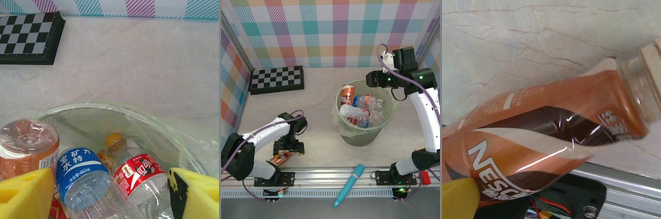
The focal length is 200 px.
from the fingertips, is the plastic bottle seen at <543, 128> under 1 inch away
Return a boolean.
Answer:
False
